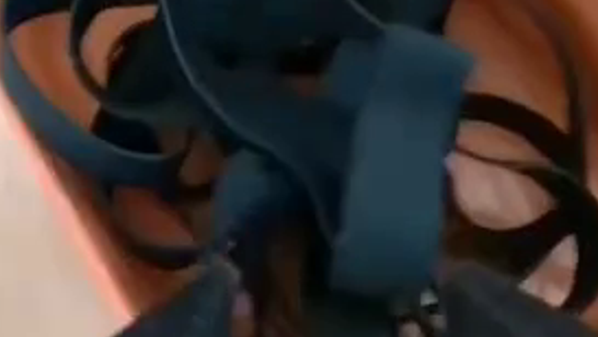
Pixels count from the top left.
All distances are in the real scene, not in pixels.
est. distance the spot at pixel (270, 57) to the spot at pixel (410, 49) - 4.1 cm
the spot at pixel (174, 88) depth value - 18.2 cm
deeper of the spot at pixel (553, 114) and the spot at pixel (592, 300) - the spot at pixel (553, 114)
